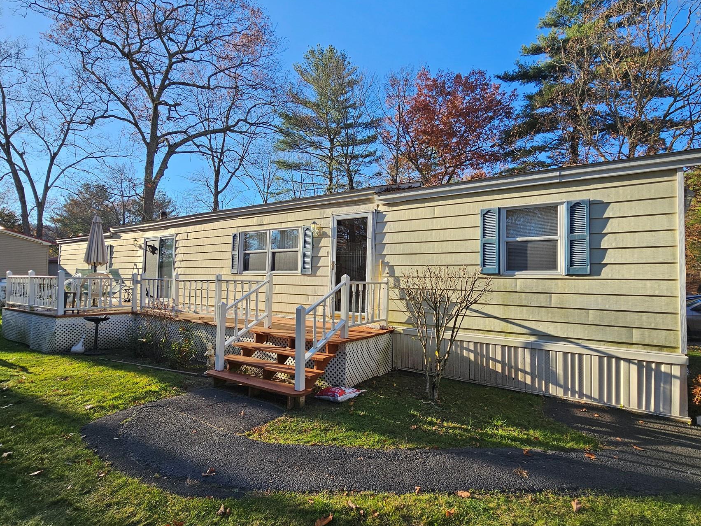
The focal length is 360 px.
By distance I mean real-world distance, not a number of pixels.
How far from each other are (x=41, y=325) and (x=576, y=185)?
10499 mm

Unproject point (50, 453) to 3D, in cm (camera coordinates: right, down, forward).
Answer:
(-267, 170, 314)

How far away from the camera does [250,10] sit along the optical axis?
17.0m

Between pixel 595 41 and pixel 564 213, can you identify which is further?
pixel 595 41

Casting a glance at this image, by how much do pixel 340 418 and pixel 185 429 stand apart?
1.69 meters

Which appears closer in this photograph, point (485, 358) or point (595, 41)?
point (485, 358)

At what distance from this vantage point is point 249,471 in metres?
2.95

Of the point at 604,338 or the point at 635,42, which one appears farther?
the point at 635,42

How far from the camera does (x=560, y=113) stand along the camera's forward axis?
1434 centimetres

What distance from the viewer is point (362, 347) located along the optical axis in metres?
5.72

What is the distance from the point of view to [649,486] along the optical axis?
289cm

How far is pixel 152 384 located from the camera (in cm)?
518

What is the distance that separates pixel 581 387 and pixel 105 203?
32.2 meters

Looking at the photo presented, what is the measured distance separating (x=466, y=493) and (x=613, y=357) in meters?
3.38

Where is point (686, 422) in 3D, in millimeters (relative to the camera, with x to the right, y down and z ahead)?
(4068, 1939, 4324)

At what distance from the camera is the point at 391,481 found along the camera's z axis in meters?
2.83

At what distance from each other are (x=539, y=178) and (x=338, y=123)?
1470 cm

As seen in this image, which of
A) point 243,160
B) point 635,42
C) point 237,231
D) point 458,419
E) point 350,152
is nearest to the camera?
point 458,419

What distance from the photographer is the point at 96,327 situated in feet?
25.0

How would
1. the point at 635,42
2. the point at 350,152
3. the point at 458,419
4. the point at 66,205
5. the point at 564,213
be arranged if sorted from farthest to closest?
1. the point at 66,205
2. the point at 350,152
3. the point at 635,42
4. the point at 564,213
5. the point at 458,419

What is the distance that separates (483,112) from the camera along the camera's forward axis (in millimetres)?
16573

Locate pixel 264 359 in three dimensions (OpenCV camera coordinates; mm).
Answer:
(-1369, 1537, 5643)

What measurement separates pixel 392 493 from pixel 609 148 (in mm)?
15939
